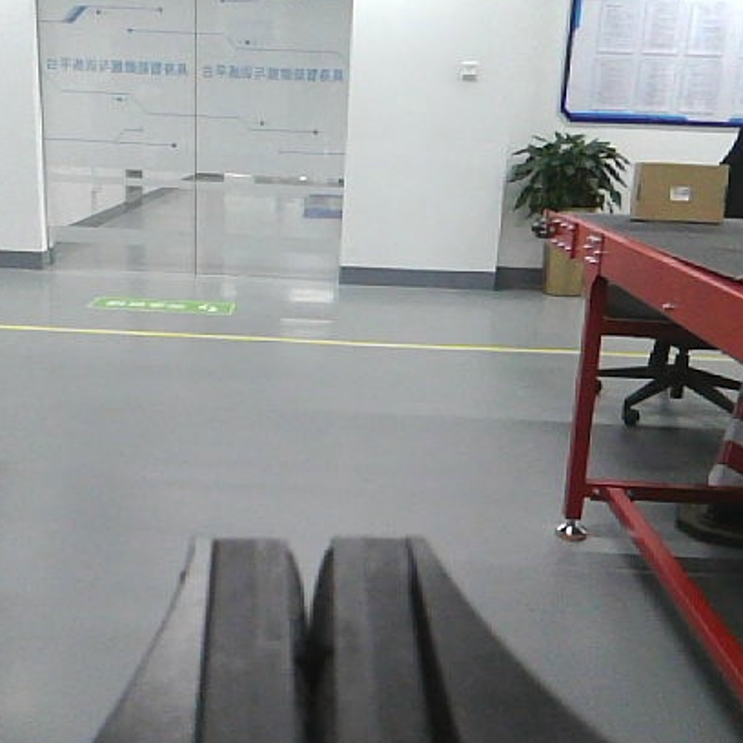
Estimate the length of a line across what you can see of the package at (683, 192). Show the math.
Real span ≈ 23.5 cm
Opposite edges: (635, 190), (724, 194)
Span in pixels = √((724 − 635)² + (194 − 190)²) = 89 px
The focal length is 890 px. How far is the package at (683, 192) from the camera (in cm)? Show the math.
Distance = focal length × real span / span in pixels = 890 × 23.5 / 89 = 235.0 cm
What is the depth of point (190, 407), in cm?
315.7
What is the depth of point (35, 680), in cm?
163.5
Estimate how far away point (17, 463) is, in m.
2.601
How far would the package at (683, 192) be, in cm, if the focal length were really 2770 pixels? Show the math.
Distance = focal length × real span / span in pixels = 2770 × 23.5 / 89 = 731.4 cm
